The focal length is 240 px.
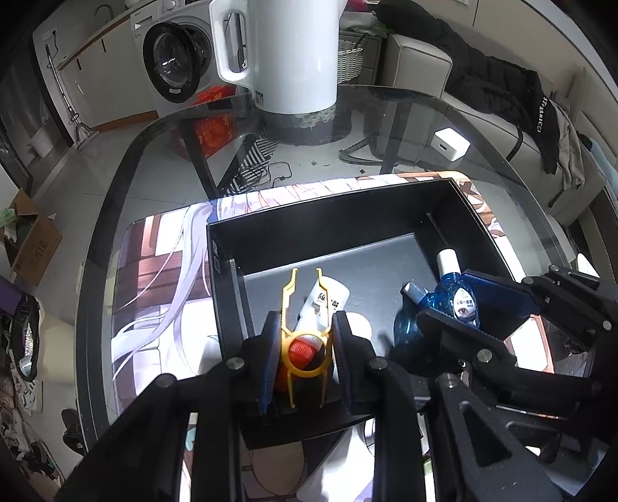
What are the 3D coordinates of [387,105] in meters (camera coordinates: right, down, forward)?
(0.148, -0.279, 0.356)

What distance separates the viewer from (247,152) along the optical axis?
27.8 cm

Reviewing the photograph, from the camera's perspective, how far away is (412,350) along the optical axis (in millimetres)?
155

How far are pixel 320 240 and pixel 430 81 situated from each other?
2.574 ft

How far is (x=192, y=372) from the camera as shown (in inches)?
5.95

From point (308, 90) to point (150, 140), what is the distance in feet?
0.95

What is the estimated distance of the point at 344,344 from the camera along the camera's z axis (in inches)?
3.60

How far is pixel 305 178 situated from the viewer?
0.25 metres

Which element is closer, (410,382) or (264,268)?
(410,382)

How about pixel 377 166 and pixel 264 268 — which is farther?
pixel 377 166

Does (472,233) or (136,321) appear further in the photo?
(136,321)

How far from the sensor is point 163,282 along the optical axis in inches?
7.30

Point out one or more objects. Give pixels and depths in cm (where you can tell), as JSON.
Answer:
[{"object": "red cap", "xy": [301, 352], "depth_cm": 14.4}, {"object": "small white charger block", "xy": [452, 143], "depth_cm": 26.9}, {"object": "black open box", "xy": [340, 201], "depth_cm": 14.3}, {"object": "yellow plastic clip", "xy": [286, 312]}, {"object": "white cap", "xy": [448, 262], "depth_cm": 13.1}, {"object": "white kettle", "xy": [286, 54], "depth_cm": 24.1}]

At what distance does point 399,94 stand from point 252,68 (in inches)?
12.27

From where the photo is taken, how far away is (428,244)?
0.19m

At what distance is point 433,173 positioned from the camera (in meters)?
0.26

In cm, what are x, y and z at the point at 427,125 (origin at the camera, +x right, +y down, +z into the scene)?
(20.9, -22.9, 33.0)

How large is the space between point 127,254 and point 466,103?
1.06 metres
